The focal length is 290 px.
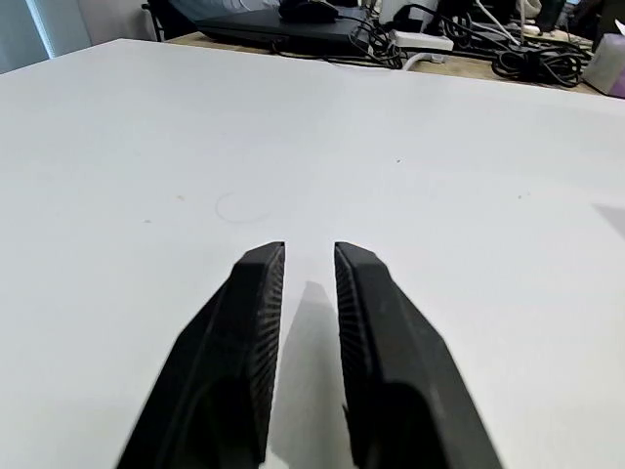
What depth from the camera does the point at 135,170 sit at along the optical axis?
0.617 feet

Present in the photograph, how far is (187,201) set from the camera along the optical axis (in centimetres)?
16.5

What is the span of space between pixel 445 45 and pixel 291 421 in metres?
0.645

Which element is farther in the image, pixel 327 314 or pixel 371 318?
pixel 327 314

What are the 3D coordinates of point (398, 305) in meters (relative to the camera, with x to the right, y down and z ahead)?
(0.019, 0.014, 0.065)

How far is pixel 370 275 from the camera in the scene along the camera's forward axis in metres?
0.074

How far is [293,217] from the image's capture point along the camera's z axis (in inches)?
6.29

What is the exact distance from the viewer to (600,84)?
45.9cm

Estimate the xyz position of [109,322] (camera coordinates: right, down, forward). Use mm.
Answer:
(-74, 29, 108)

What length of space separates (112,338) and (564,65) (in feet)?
2.244

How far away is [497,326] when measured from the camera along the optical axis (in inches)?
4.57

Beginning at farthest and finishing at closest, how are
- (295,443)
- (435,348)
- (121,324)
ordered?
(121,324), (295,443), (435,348)

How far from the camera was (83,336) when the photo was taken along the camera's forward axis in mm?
103

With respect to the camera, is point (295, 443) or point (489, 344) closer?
point (295, 443)

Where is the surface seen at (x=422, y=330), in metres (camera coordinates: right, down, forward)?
(0.023, 0.018, 0.062)

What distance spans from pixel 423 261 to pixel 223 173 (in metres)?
0.131

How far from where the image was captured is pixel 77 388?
9.1cm

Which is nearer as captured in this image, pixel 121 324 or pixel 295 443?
pixel 295 443

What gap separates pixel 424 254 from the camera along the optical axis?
0.144m

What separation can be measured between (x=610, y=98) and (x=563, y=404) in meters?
0.521

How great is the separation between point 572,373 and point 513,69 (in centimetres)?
56.9

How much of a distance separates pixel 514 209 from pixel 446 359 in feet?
0.523

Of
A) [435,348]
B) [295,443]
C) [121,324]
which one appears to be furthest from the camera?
[121,324]
